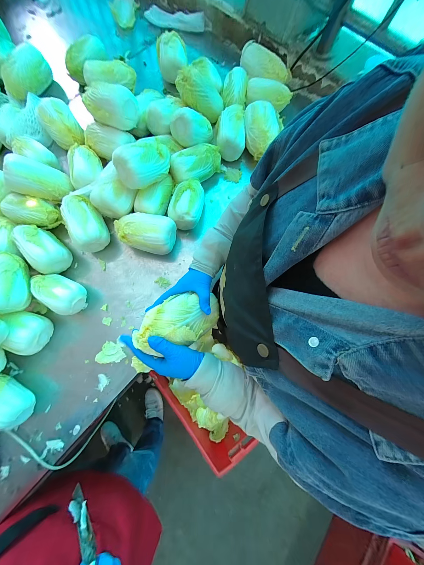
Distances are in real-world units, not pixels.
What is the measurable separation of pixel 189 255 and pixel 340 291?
0.489 m

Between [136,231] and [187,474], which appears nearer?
[136,231]

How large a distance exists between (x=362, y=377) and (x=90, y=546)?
0.543 metres

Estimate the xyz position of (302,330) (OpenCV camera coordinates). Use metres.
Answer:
(0.084, 0.044, 0.184)

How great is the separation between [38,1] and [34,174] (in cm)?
84.7

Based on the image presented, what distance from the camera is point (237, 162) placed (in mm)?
691

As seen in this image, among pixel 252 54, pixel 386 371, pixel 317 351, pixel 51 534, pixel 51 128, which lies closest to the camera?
pixel 386 371

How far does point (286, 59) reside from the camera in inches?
27.81

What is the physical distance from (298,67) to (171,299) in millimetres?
957

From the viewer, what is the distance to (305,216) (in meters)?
0.191

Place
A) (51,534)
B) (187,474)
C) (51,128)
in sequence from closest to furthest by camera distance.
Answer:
(51,534) → (51,128) → (187,474)

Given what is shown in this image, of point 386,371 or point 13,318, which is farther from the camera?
point 13,318

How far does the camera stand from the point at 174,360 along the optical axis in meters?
0.310

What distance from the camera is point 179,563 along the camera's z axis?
1021 millimetres

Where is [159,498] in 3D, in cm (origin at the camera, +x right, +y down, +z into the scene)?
(-27.6, 113.0, 103.8)

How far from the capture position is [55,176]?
0.579m

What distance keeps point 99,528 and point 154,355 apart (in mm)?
522

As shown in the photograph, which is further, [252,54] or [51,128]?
[252,54]

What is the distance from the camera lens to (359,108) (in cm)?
17.8

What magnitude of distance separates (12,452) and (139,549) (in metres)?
0.406

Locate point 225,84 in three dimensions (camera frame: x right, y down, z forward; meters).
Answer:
(0.044, -0.657, 0.659)

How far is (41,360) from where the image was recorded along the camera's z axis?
1.833ft

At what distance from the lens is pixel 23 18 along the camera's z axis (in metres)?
0.781
